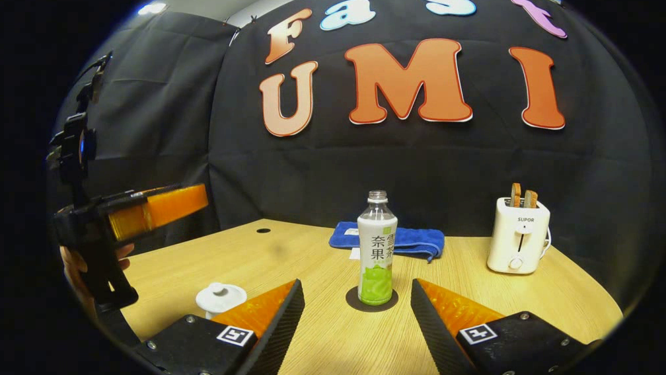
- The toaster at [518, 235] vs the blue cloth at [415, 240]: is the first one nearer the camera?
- yes
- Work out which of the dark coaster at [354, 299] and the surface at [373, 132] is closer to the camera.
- the dark coaster at [354, 299]
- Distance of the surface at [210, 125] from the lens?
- 34.9 inches
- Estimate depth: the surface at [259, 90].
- 29.9 inches
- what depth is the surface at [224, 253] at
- 20.3 inches
